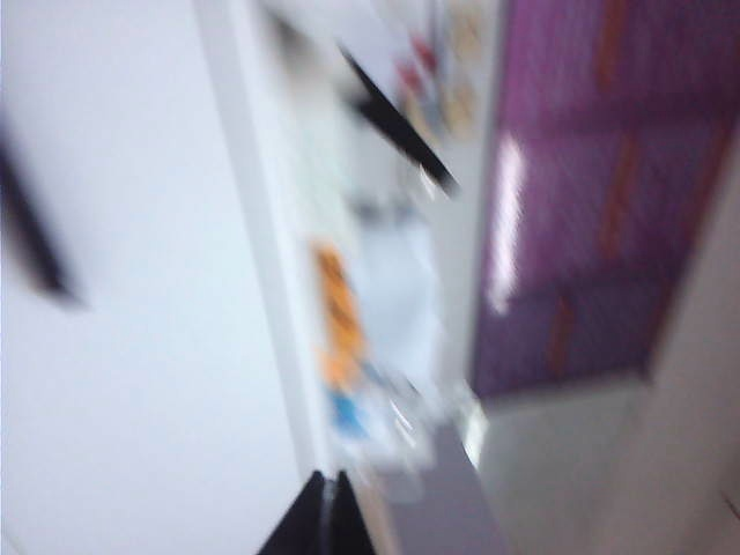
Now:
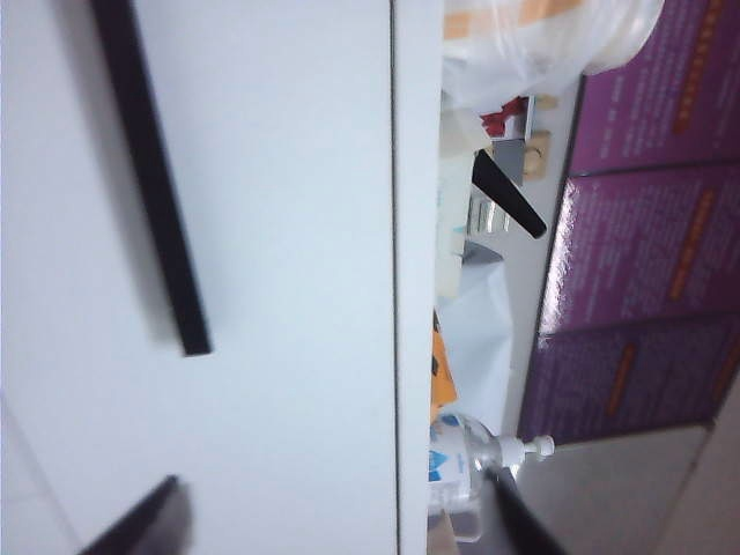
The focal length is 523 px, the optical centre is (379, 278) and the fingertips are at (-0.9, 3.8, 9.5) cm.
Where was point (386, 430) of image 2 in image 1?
[277, 378]
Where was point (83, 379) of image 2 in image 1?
out of view
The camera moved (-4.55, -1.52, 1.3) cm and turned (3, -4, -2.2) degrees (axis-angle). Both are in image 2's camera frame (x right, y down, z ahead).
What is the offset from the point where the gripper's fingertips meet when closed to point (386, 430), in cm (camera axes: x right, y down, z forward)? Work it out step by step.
Match in image 1: (277, 378)
Lens distortion: small
With the camera's turn undone = (277, 378) rotated by (-3, 4, 2.2) degrees = (309, 402)
Disparity in x = 309 - 386 = -77 px
Pixels from centre = 309 - 379 = -70 px
Depth = (focal length · move right - pixels from centre · move ahead) / disparity = (523 · (-4.55) - (-70) · 1.3) / (-77) = (-2379.65 - (-91)) / (-77) = -2288.65 / (-77) = 29.7 cm
Right of the camera = (x - centre x) · depth / focal length = (386 - 379) · 29.7 / 523 = 0.4 cm
Down from the camera = (y - centre y) · depth / focal length = (430 - 278) · 29.7 / 523 = 8.6 cm
From the fingertips = (right, down, depth) - fingertips = (0.4, 8.6, 29.7) - (-0.9, 3.8, 9.5) = (1.3, 4.8, 20.2) cm
If I closed now, would that point be between the fingertips? no
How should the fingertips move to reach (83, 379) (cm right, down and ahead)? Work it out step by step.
Match in image 1: out of view, so can't triangulate
Depth ≈ 25.4 cm
Right of the camera ≈ -14.2 cm
Down from the camera ≈ 4.9 cm
From the fingertips = (right, down, depth) - fingertips = (-14.2, 4.9, 25.4) - (-0.9, 3.8, 9.5) = (-13.3, 1.1, 15.9) cm
If I closed now, would that point be between the fingertips? no
